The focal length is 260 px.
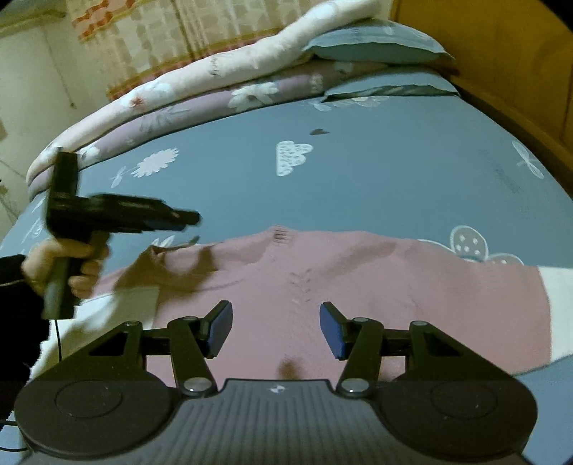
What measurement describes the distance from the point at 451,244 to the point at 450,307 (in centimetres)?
9.5

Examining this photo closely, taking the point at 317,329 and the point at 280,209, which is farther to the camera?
the point at 280,209

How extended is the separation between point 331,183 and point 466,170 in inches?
9.40

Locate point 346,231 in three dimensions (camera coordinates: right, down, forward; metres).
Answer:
(0.086, -0.019, 0.324)

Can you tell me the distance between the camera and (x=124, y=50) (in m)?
1.640

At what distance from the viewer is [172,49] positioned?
66.64 inches

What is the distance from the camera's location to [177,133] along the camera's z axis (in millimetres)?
791

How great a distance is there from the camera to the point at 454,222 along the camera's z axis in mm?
292

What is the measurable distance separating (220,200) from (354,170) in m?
0.224

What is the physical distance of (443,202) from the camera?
0.318m

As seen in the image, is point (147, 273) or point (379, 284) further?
point (147, 273)

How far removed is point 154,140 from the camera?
811mm

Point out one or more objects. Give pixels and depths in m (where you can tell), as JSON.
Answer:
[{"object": "wooden headboard", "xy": [501, 54]}, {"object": "bed", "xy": [376, 186], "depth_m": 0.370}, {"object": "white cuff", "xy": [559, 311]}]

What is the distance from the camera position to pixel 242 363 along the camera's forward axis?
0.757ft

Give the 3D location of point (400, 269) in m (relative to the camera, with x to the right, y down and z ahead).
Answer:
(0.128, 0.024, 0.255)

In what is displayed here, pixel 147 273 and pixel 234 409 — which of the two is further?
pixel 147 273

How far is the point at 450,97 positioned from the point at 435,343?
819 mm

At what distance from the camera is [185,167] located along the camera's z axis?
1.866 ft
